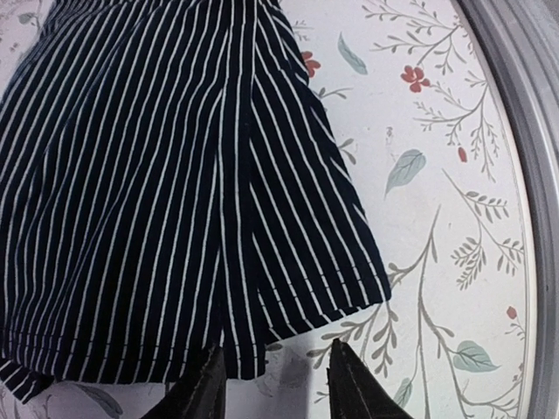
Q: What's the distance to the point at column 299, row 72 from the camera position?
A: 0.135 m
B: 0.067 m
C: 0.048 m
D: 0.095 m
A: A
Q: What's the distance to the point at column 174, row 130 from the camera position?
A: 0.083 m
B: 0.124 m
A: B
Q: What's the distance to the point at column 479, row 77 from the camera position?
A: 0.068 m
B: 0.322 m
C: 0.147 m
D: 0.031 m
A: C
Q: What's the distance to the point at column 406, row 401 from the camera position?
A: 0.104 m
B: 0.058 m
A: A
